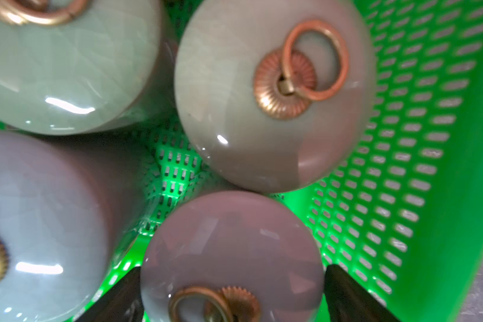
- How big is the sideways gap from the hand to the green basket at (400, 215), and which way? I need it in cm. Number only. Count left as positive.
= -8.3
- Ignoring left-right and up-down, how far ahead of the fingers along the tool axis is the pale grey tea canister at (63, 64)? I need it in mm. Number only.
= 15
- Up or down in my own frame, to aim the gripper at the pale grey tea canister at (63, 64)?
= up
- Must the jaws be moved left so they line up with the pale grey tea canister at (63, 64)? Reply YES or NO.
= YES
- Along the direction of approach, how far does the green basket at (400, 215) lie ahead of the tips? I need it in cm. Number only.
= 1.7
